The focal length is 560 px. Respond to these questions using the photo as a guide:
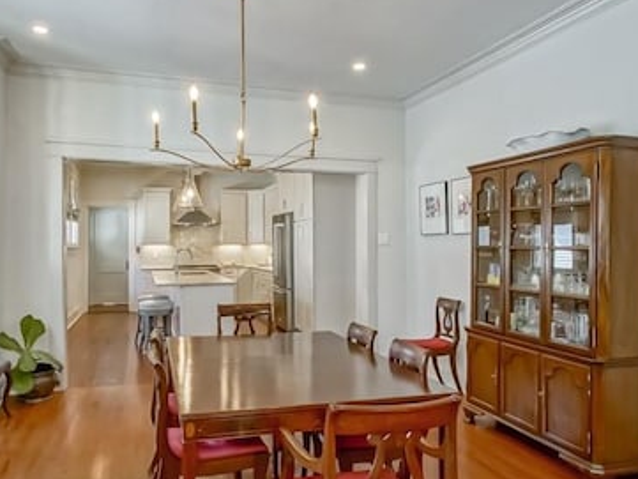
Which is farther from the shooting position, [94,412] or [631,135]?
[94,412]

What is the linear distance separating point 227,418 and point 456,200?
11.7 feet

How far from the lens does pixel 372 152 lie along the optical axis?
5.86 meters

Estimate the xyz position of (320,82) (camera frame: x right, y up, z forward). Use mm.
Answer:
(18, 1475, 5286)

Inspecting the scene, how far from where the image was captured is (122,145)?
506cm

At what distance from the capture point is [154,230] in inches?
395

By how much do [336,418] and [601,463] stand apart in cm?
219

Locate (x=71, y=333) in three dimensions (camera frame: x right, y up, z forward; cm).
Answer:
(-371, -141, 846)

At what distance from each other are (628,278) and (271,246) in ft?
20.9

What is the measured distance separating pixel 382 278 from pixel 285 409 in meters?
3.98

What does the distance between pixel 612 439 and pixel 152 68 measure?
14.4ft

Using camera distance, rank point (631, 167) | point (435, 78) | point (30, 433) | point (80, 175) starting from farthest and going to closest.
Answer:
point (80, 175)
point (435, 78)
point (30, 433)
point (631, 167)

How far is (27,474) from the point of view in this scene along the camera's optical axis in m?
3.27

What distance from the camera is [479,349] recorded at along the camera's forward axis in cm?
412

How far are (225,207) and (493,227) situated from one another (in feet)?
22.0

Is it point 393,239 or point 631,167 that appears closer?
point 631,167

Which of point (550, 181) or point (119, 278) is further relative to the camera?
point (119, 278)

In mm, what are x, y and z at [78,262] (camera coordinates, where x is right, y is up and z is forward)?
(-4424, -425, 10388)

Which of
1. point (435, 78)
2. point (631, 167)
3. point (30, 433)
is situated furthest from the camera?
point (435, 78)

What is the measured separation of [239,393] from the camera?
87.7 inches

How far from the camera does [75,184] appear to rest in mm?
9367

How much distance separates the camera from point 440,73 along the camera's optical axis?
16.5ft

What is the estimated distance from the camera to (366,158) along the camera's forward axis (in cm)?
583
